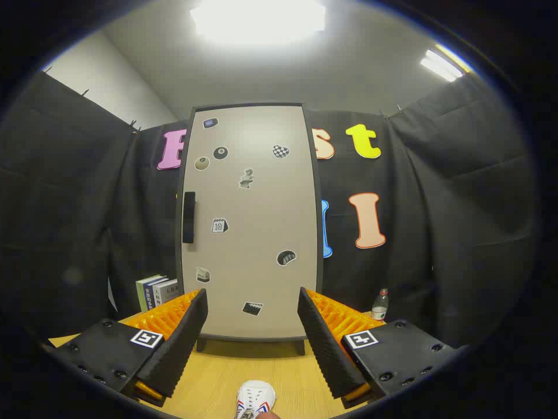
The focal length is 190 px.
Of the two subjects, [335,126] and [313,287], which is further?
[335,126]

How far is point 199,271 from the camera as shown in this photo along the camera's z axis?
1.445 feet

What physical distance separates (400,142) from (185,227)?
1.166 meters

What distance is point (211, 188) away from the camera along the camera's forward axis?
474 millimetres

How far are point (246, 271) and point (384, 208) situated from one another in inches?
31.14

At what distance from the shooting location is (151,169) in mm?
1021

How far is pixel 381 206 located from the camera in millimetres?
887

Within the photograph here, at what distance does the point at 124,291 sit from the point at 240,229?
1239mm

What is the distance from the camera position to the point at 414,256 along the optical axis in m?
0.786

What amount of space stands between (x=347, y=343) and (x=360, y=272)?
0.925m

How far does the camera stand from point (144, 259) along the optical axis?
94.2 cm

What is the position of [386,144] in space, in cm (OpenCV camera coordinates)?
(63.6, -43.7, 92.2)

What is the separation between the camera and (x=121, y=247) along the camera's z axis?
3.148 feet

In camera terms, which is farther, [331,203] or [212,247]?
[331,203]

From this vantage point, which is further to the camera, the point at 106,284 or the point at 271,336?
the point at 106,284

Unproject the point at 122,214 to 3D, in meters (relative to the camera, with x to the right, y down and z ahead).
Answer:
(-1.070, 0.026, 0.994)

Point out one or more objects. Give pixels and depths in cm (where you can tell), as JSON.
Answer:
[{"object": "wooden table", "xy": [218, 372]}, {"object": "dark vertical handle", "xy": [189, 217], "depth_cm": 43.8}, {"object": "small plastic bottle", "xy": [380, 305], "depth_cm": 54.9}, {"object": "white shoe", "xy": [255, 398]}, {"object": "shoe cabinet", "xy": [253, 227], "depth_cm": 46.1}]

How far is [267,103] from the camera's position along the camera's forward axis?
53.6cm
